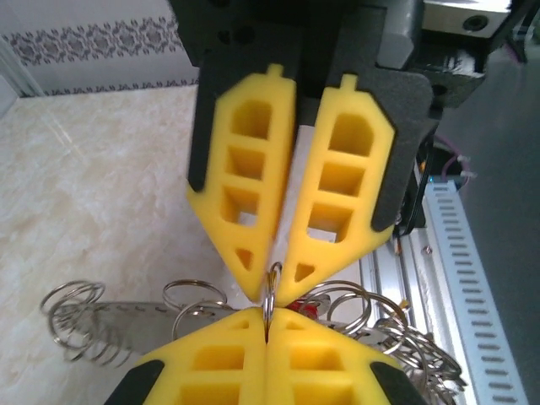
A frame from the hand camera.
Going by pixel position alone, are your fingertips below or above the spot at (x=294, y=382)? above
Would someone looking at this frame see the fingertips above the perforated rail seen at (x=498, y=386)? yes
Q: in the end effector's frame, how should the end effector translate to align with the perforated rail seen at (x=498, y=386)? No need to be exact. 205 mm right, 200 mm down
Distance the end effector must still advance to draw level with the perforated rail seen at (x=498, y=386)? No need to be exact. 124 mm
